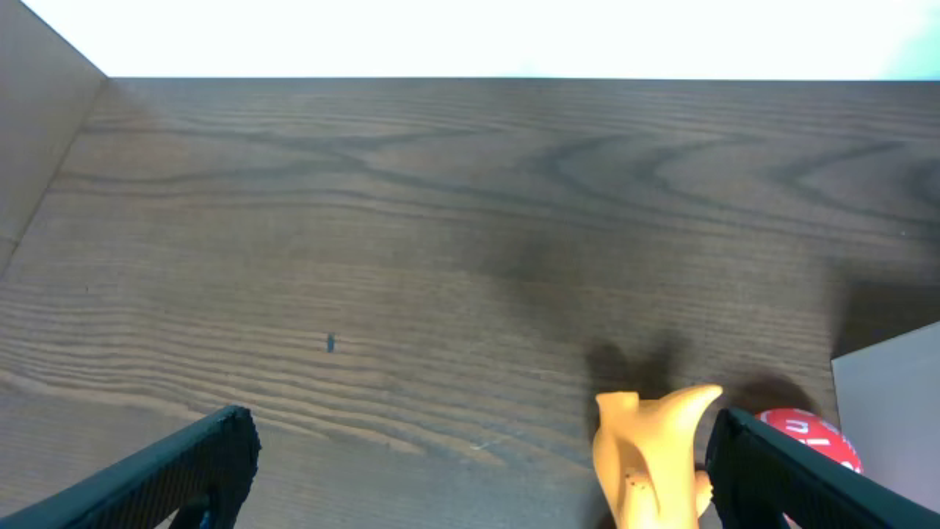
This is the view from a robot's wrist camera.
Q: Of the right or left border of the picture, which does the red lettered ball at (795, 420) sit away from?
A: left
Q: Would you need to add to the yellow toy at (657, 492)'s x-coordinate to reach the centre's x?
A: no
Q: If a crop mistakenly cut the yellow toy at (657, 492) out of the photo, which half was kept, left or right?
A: left
